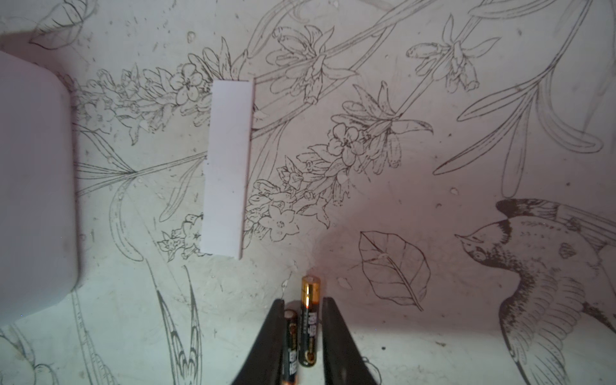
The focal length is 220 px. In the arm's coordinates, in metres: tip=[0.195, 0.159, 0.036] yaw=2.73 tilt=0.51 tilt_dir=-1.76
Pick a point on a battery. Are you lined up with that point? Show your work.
Battery: at (311, 282)
Spot straight below the gripper: (308, 291)
Offset right in the image ≈ 0.001 m
Offset up in the image ≈ 0.004 m
Image right, in the arm's axes = (cos(yaw), sin(yaw)) = (cos(2.73), sin(2.73)) = (-0.916, 0.400)
Image up, in the arm's axes = (-sin(yaw), cos(yaw)) = (-0.400, -0.916)
Move = offset right × image right + offset up × image up = 0.001 × (-0.916, 0.400) + 0.004 × (-0.400, -0.916) = (-0.003, -0.003) m
Target = tip + move = (0.195, 0.159) + (-0.003, -0.003) = (0.192, 0.156) m
Length of the move = √((-0.003)² + (-0.003)²) = 0.004 m
Lined up (within 0.02 m)? 0.004 < 0.02, so yes
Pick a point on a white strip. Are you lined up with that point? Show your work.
White strip: at (225, 169)
Spot straight below the gripper: (308, 291)
Offset right in the image ≈ -0.050 m
Offset up in the image ≈ 0.062 m
Image right, in the arm's axes = (cos(yaw), sin(yaw)) = (cos(2.73), sin(2.73)) = (-0.916, 0.400)
Image up, in the arm's axes = (-sin(yaw), cos(yaw)) = (-0.400, -0.916)
Move = offset right × image right + offset up × image up = -0.050 × (-0.916, 0.400) + 0.062 × (-0.400, -0.916) = (0.021, -0.077) m
Target = tip + move = (0.195, 0.159) + (0.021, -0.077) = (0.216, 0.082) m
Length of the move = √(0.021² + (-0.077)²) = 0.080 m
Lined up (within 0.02 m)? 0.080 ≥ 0.02, so no
